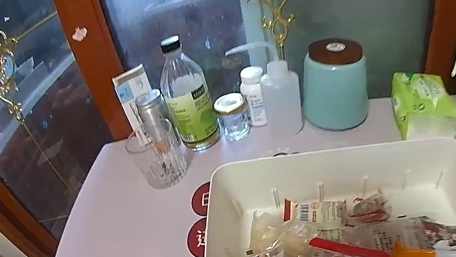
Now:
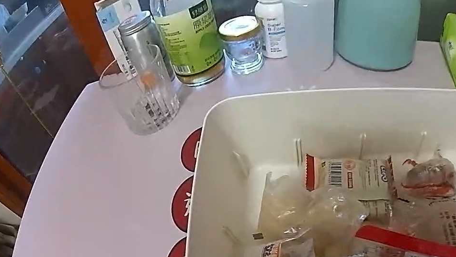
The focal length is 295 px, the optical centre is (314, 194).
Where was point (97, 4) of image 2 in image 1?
[115, 80]
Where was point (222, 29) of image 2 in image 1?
[216, 106]
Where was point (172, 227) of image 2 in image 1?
[188, 254]
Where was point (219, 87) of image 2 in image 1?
[217, 152]
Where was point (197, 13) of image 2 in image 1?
[197, 95]
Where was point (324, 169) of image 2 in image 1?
[297, 209]
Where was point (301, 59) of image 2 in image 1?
[278, 126]
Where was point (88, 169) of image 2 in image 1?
[116, 214]
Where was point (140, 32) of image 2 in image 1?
[153, 108]
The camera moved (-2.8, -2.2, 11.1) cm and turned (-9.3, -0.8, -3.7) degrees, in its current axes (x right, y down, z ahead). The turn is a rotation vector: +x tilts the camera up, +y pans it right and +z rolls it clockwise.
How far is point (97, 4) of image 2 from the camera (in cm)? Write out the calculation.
Match in image 1: (115, 80)
Lens distortion: too large to triangulate
Depth ~ 27.0 cm
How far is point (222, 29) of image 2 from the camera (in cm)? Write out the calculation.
Match in image 1: (216, 106)
Lens distortion: too large to triangulate
Depth ~ 32.2 cm
